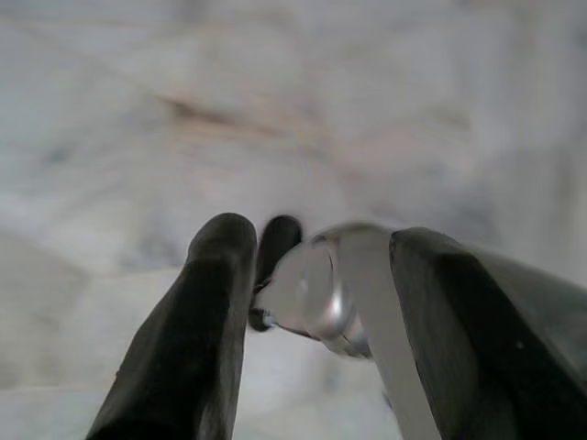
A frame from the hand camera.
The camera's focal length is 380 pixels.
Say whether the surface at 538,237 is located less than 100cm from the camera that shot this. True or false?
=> True.
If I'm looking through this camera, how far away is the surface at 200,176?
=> 61cm.
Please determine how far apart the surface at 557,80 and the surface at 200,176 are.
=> 75cm.
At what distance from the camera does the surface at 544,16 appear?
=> 76cm.
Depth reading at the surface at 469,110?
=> 74cm.
